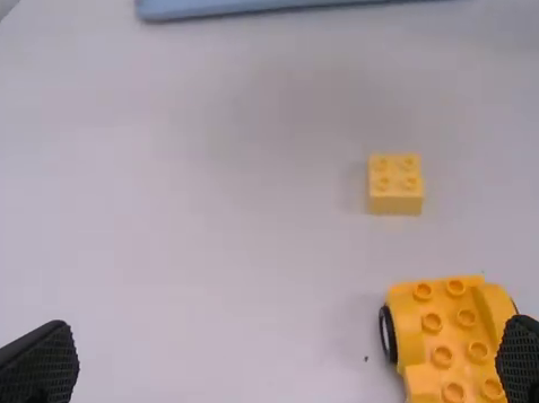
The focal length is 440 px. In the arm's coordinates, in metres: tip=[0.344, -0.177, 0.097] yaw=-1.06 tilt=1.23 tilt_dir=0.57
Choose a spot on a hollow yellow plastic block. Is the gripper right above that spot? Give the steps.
Hollow yellow plastic block: at (396, 190)
Where the gripper would land: below the image
Error right in the image ≈ 0.048 m
Error up in the image ≈ 0.143 m
Image right, in the arm's axes = (cos(yaw), sin(yaw)) = (cos(-1.06), sin(-1.06)) = (0.489, -0.872)
Image up, in the arm's axes = (-sin(yaw), cos(yaw)) = (0.872, 0.489)
Move = error right × image right + error up × image up = 0.048 × (0.489, -0.872) + 0.143 × (0.872, 0.489) = (0.148, 0.028) m
Goal = tip + move = (0.344, -0.177) + (0.148, 0.028) = (0.492, -0.149) m
Length of the move = √(0.148² + 0.028²) = 0.151 m
Lined up (within 0.02 m)? 0.151 ≥ 0.02, so no
